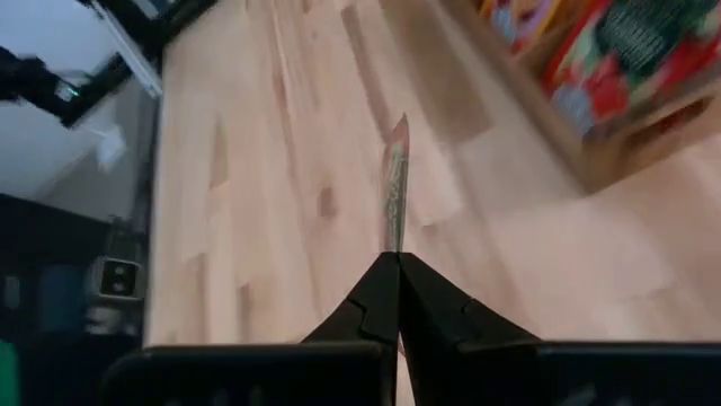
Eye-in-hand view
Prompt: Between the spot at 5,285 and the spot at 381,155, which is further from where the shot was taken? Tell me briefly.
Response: The spot at 5,285 is further away.

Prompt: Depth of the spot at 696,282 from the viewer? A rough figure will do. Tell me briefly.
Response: It's roughly 0.18 meters from the lens.

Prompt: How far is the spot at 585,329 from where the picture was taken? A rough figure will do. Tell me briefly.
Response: Roughly 0.20 meters from the viewpoint.

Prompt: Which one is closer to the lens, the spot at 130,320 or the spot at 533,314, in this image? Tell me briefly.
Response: The nearer one is the spot at 533,314.

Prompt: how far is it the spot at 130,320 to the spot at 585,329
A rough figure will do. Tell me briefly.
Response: Just about 0.44 meters.

